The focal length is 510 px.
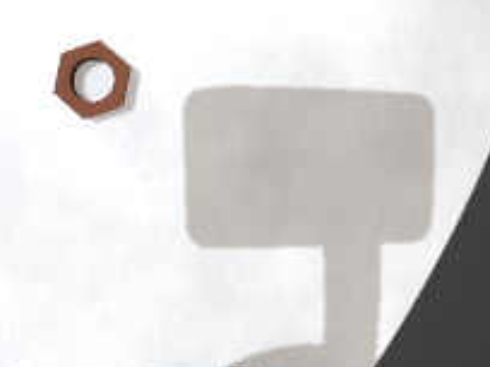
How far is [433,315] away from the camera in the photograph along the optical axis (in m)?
0.940

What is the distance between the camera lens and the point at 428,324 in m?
0.941

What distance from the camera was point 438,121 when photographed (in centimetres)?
13.6

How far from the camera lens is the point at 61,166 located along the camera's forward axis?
4.65 inches

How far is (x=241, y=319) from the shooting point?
13.3cm

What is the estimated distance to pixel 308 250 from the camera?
13.4 centimetres
